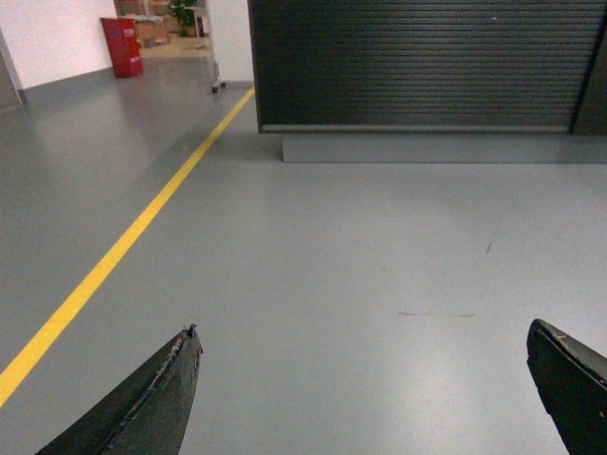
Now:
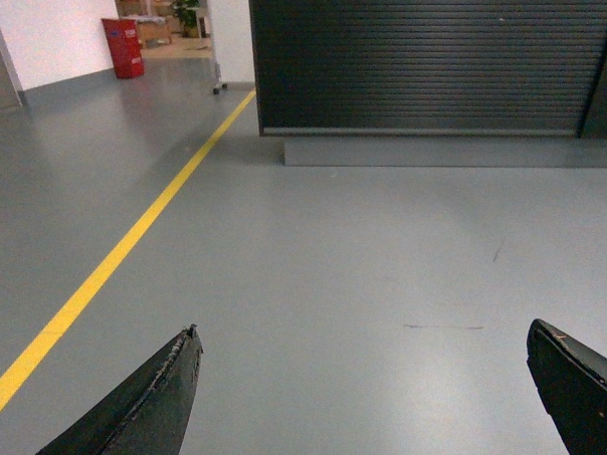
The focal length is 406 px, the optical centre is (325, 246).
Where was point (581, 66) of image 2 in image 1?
[572, 64]
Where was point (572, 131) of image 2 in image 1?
[564, 127]
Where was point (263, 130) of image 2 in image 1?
[262, 127]
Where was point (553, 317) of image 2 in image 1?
[546, 308]
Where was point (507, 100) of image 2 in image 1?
[501, 98]
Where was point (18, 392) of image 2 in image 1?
[24, 382]
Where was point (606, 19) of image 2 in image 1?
[596, 18]
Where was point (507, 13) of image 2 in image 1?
[499, 12]
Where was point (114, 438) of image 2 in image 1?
on the gripper
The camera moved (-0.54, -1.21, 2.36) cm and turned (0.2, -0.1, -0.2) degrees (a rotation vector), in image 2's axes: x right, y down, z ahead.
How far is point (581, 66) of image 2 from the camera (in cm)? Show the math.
Same point in image 1: (572, 64)
Lens distortion: small
Without the rotation = (572, 64) rotated by (-0.2, 0.1, 0.2) degrees = (573, 66)
Disparity in x = 573 - 581 = -8 px, too small to triangulate
Estimated depth ≈ 149.0 cm
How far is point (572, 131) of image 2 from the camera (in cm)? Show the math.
Same point in image 1: (564, 127)
Lens distortion: small
Without the rotation = (564, 127) rotated by (-0.2, 0.1, 0.2) degrees = (565, 129)
Disparity in x = 565 - 572 = -7 px, too small to triangulate
Estimated depth ≈ 162.4 cm
